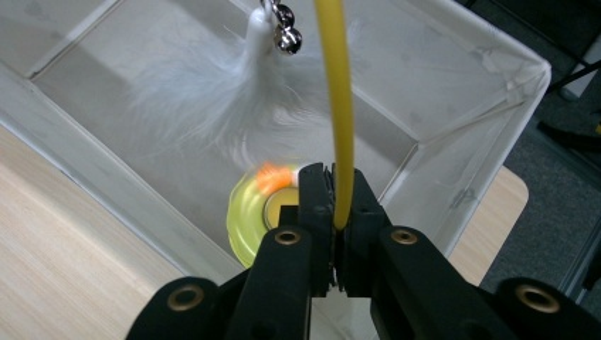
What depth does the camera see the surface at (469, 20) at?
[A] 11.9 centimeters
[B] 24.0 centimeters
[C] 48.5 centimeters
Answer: B
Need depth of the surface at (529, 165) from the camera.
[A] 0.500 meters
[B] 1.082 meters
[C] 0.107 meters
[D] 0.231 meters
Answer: B
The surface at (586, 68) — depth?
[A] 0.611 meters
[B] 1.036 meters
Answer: B
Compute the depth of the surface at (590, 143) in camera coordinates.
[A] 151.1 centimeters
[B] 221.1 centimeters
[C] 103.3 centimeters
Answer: C
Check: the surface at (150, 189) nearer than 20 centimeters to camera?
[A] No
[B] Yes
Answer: A
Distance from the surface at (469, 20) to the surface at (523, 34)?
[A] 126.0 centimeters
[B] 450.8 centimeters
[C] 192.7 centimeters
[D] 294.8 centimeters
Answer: A
